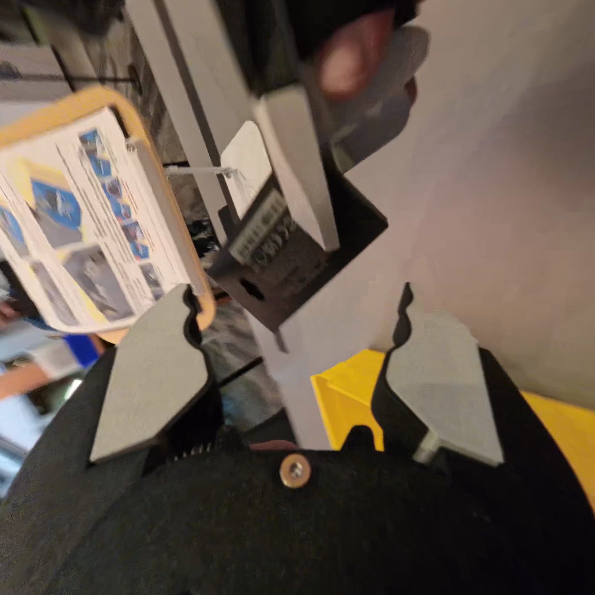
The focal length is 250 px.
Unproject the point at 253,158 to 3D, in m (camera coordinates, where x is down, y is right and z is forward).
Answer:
(-0.228, -0.071, 0.410)

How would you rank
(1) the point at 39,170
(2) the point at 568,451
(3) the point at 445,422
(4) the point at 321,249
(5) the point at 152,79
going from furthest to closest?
(5) the point at 152,79, (1) the point at 39,170, (2) the point at 568,451, (4) the point at 321,249, (3) the point at 445,422

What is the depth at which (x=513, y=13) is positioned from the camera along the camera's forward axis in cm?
15.3

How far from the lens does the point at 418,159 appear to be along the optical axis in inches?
8.95

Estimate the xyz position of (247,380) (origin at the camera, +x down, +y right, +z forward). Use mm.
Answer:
(1323, -807, 3999)

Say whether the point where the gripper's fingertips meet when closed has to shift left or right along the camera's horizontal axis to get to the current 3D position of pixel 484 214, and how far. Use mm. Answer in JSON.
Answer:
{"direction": "right", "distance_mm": 154}

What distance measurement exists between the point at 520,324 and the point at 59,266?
60.4 centimetres

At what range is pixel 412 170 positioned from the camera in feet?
0.77

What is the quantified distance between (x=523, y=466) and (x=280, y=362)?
26.40 inches

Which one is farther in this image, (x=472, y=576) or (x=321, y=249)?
(x=321, y=249)

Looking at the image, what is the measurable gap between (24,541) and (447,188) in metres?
0.29

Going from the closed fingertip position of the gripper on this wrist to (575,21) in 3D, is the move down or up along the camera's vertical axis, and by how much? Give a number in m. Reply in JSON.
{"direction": "up", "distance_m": 0.142}

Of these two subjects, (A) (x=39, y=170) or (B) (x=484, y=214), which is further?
(A) (x=39, y=170)

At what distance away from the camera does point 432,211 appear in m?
0.24

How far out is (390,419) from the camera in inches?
2.64

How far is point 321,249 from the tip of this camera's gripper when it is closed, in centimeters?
3.2

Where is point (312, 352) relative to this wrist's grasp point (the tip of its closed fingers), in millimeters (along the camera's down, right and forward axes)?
(128, 31, 392)

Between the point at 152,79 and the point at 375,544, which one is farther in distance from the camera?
the point at 152,79

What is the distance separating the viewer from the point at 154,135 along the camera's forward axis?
284.1 centimetres

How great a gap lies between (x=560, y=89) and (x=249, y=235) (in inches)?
8.23

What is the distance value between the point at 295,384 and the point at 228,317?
2.89 metres

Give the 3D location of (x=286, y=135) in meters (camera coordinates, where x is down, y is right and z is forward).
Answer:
(-0.050, -0.003, 0.076)

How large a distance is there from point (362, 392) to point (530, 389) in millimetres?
153

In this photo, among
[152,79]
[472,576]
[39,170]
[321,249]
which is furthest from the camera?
[152,79]

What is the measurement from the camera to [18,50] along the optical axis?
3.87 meters

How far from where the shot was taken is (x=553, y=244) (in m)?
0.18

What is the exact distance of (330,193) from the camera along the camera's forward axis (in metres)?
0.10
